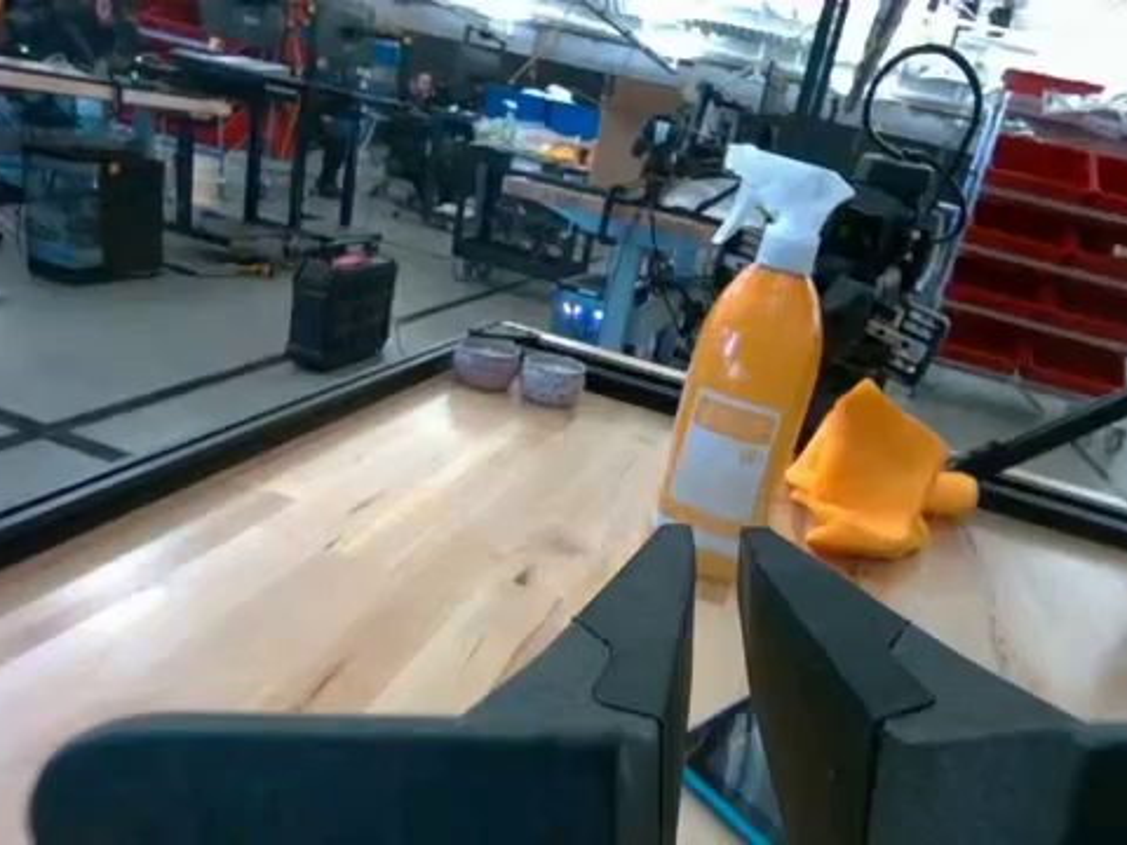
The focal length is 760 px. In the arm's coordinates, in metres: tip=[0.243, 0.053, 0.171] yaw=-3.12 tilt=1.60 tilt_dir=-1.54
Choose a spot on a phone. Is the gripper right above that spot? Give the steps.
Phone: pixel (724, 775)
Spot straight below the gripper: below the image
Offset right in the image ≈ 0.068 m
Offset up in the image ≈ 0.175 m
Image right, in the arm's axes = (cos(yaw), sin(yaw)) = (cos(-3.12), sin(-3.12)) = (-1.000, -0.022)
Image up, in the arm's axes = (-sin(yaw), cos(yaw)) = (0.022, -1.000)
Move = offset right × image right + offset up × image up = 0.068 × (-1.000, -0.022) + 0.175 × (0.022, -1.000) = (-0.064, -0.176) m
Goal = tip + move = (0.243, 0.053) + (-0.064, -0.176) = (0.179, -0.123) m
Length of the move = √((-0.064)² + (-0.176)²) = 0.187 m
Lined up (within 0.02 m)? 0.187 ≥ 0.02, so no
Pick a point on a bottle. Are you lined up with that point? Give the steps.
Bottle: pixel (757, 355)
Spot straight below the gripper: below the image
Offset right in the image ≈ 0.063 m
Offset up in the image ≈ 0.342 m
Image right, in the arm's axes = (cos(yaw), sin(yaw)) = (cos(-3.12), sin(-3.12)) = (-1.000, -0.022)
Image up, in the arm's axes = (-sin(yaw), cos(yaw)) = (0.022, -1.000)
Move = offset right × image right + offset up × image up = 0.063 × (-1.000, -0.022) + 0.342 × (0.022, -1.000) = (-0.055, -0.343) m
Goal = tip + move = (0.243, 0.053) + (-0.055, -0.343) = (0.188, -0.290) m
Length of the move = √((-0.055)² + (-0.343)²) = 0.347 m
Lined up (within 0.02 m)? 0.347 ≥ 0.02, so no
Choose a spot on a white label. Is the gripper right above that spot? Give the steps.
White label: pixel (736, 426)
Spot straight below the gripper: below the image
Offset right in the image ≈ 0.062 m
Offset up in the image ≈ 0.340 m
Image right, in the arm's axes = (cos(yaw), sin(yaw)) = (cos(-3.12), sin(-3.12)) = (-1.000, -0.022)
Image up, in the arm's axes = (-sin(yaw), cos(yaw)) = (0.022, -1.000)
Move = offset right × image right + offset up × image up = 0.062 × (-1.000, -0.022) + 0.340 × (0.022, -1.000) = (-0.055, -0.341) m
Goal = tip + move = (0.243, 0.053) + (-0.055, -0.341) = (0.188, -0.288) m
Length of the move = √((-0.055)² + (-0.341)²) = 0.345 m
Lined up (within 0.02 m)? 0.345 ≥ 0.02, so no
